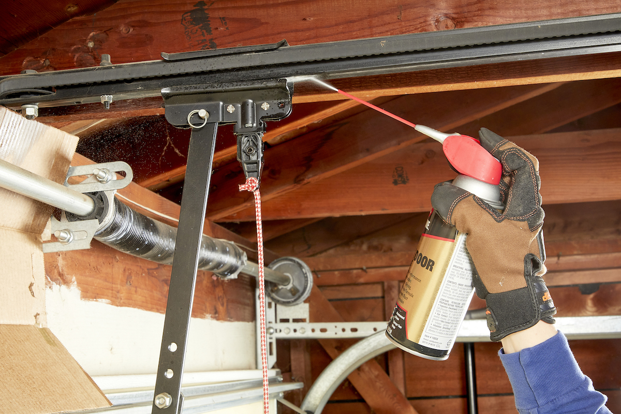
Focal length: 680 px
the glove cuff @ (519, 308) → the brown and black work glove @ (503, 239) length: 7.1 centimetres
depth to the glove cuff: 67.7 centimetres
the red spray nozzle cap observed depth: 67.1 centimetres
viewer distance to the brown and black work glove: 67.0 centimetres
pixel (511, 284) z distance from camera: 67.7 centimetres
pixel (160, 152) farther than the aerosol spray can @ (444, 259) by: 21.8 centimetres
